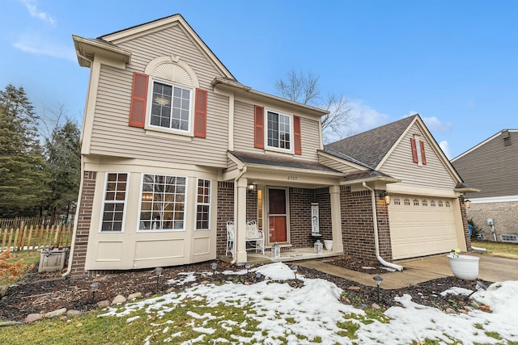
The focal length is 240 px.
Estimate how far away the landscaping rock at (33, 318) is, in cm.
360.0
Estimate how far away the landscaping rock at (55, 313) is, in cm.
372.7
